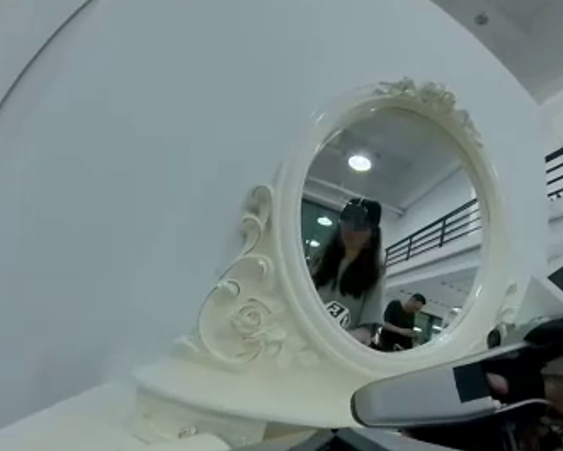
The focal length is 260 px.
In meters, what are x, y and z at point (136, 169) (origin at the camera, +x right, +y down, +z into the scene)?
(-0.281, -0.119, 0.504)

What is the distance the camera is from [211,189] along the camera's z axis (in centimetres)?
48.7

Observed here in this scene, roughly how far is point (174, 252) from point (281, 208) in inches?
7.90

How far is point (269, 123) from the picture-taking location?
0.533 meters

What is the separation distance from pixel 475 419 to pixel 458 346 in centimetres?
43.5

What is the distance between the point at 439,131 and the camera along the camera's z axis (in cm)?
60.6

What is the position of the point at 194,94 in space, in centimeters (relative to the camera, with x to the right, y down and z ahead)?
(-18.7, -28.4, 55.8)

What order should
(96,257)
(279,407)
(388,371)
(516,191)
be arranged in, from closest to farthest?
1. (279,407)
2. (388,371)
3. (96,257)
4. (516,191)

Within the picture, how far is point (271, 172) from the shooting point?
497mm

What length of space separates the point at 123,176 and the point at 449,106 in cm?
74.4

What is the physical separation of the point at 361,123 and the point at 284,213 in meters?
0.316

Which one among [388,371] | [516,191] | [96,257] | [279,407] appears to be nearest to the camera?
[279,407]

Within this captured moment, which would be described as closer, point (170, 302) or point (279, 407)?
point (279, 407)

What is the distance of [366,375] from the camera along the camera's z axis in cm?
36.5

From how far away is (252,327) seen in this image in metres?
0.381

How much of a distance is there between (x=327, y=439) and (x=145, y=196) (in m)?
0.510

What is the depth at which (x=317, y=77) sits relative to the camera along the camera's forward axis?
1.909 feet

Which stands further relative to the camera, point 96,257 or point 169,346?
point 96,257

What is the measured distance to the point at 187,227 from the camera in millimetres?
463

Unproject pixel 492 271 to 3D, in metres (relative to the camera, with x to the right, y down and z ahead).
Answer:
(0.479, 0.077, 0.466)

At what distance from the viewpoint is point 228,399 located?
26.5 cm

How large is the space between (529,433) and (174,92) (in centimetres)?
73.4

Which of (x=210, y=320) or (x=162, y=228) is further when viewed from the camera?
(x=162, y=228)
